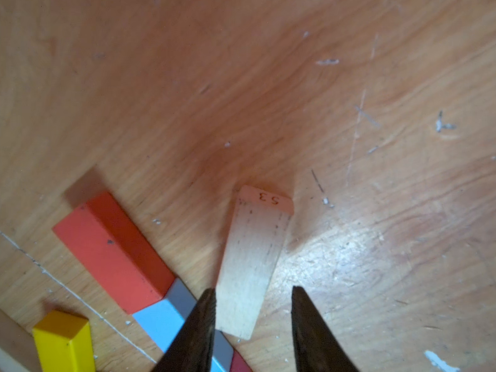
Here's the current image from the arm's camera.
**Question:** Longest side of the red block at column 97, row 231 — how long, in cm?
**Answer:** 6.1 centimetres.

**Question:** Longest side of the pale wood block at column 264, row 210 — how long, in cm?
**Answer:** 7.5 centimetres.

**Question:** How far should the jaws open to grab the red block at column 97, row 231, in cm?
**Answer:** The red block at column 97, row 231: about 3.3 centimetres.

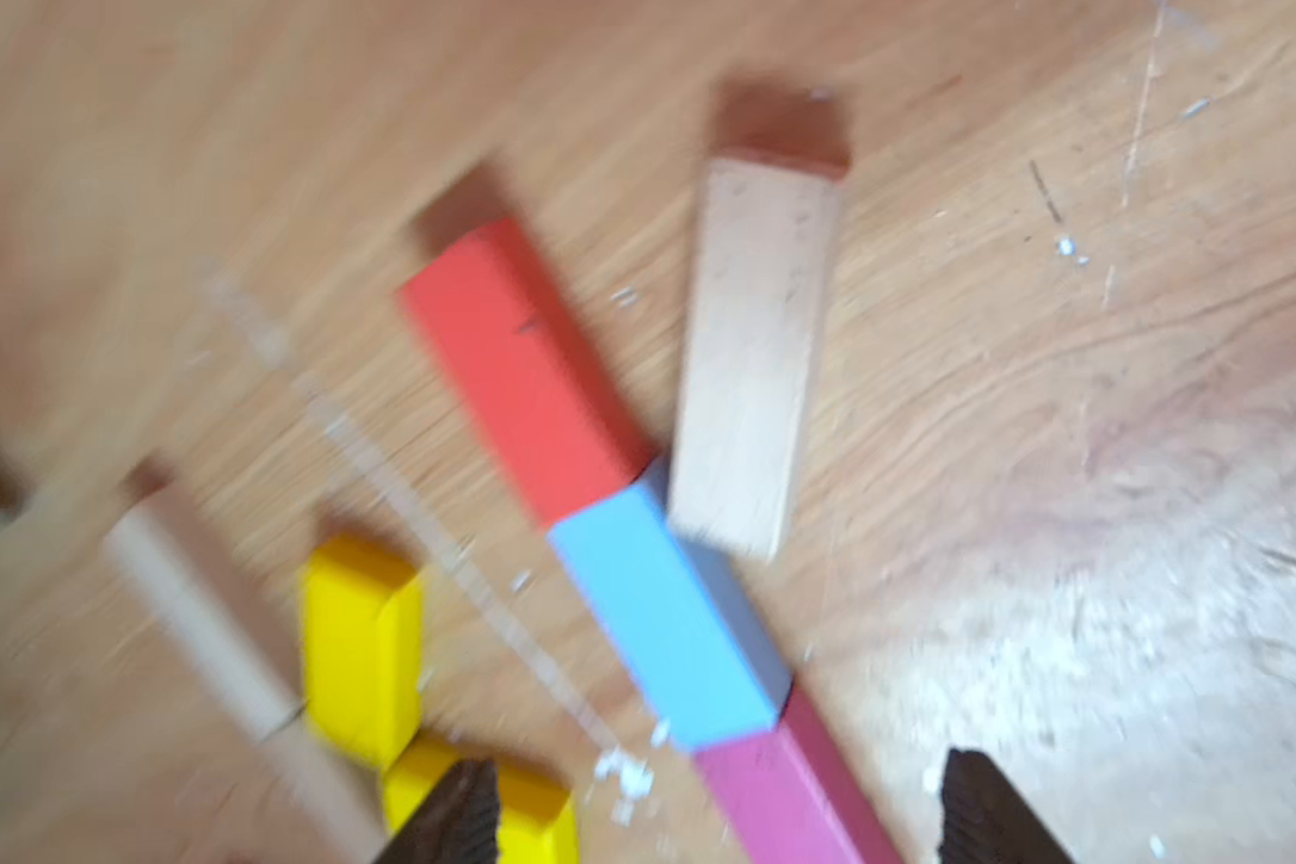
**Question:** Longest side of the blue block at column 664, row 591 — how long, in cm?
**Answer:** 6.2 centimetres.

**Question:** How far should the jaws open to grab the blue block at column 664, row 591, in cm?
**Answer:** The blue block at column 664, row 591: about 3.4 centimetres.

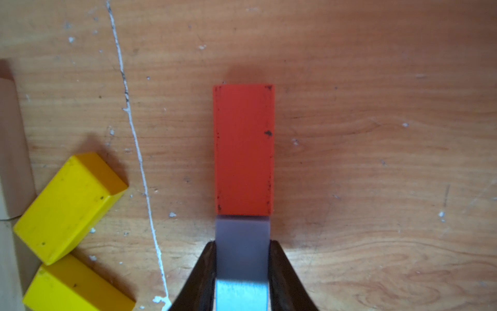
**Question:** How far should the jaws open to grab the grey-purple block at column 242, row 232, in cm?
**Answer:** The grey-purple block at column 242, row 232: about 2.6 centimetres.

